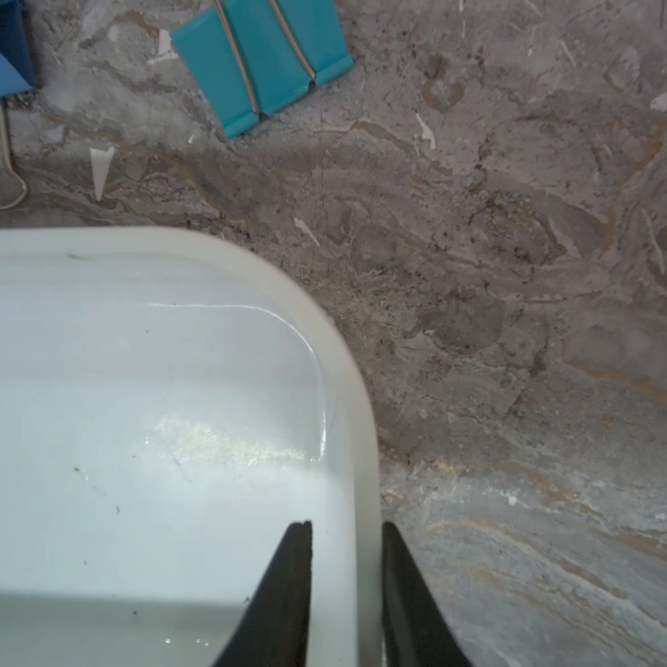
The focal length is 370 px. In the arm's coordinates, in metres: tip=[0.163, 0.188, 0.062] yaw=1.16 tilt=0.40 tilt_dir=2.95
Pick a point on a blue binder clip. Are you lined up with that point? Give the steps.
Blue binder clip: at (257, 49)
Going straight down, the gripper lands at: (347, 541)
Offset right in the picture ~ -0.035 m
Offset up in the picture ~ 0.135 m
Picture right, in the arm's axes = (cos(yaw), sin(yaw)) = (cos(1.16), sin(1.16)) = (0.399, 0.917)
Picture up, in the arm's axes = (-sin(yaw), cos(yaw)) = (-0.917, 0.399)
Move = offset right * picture right + offset up * picture up = -0.035 * (0.399, 0.917) + 0.135 * (-0.917, 0.399) = (-0.138, 0.022) m
Target = tip + move = (0.163, 0.188) + (-0.138, 0.022) = (0.025, 0.210) m
Length of the move = sqrt((-0.138)**2 + 0.022**2) = 0.140 m
Lined up (within 0.02 m)? 0.140 >= 0.02, so no
